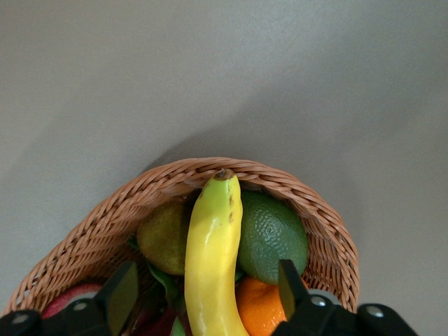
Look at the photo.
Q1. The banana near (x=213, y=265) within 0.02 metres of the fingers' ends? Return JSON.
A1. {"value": false}

